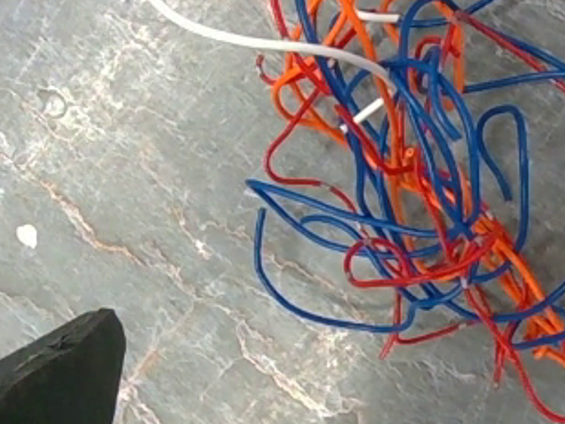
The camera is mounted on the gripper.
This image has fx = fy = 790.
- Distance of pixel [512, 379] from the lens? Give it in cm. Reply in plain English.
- The distance from the camera to pixel [512, 379] is 22.2cm.
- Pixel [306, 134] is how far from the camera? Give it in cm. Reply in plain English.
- In camera coordinates, pixel [306, 134] has a depth of 22.5cm.
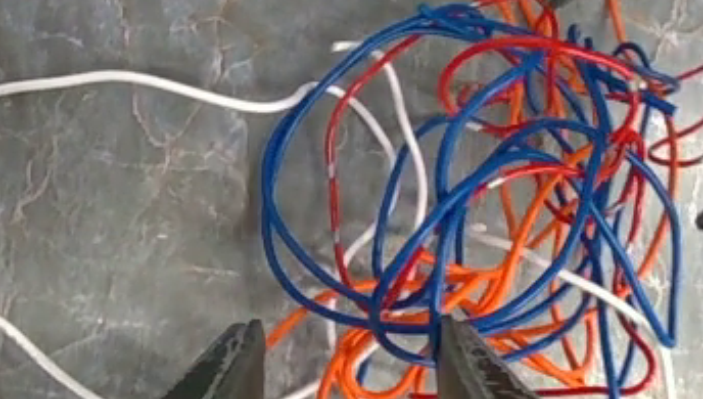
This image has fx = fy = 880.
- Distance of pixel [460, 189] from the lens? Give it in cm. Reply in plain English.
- The distance from the camera to pixel [460, 189] is 17.9cm.
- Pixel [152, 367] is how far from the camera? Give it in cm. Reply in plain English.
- In camera coordinates, pixel [152, 367] has a depth of 17.2cm.
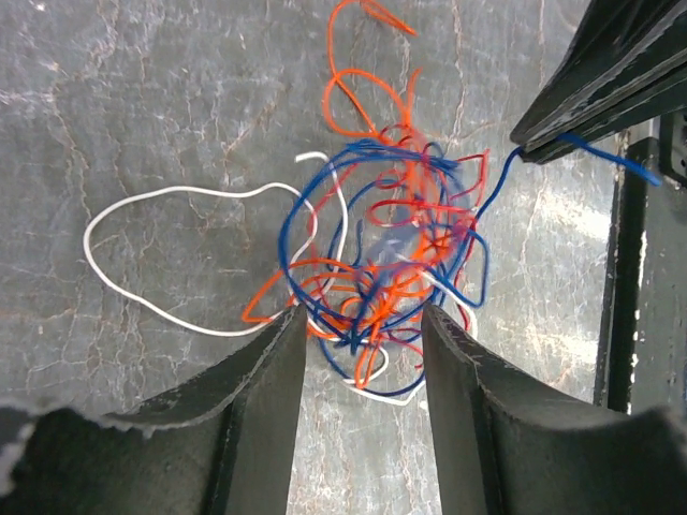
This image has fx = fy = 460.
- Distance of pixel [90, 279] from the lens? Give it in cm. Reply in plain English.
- The distance from the camera to pixel [90, 279] is 19.2cm.
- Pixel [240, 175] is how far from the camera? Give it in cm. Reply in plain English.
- In camera coordinates, pixel [240, 175] has a depth of 22.0cm.
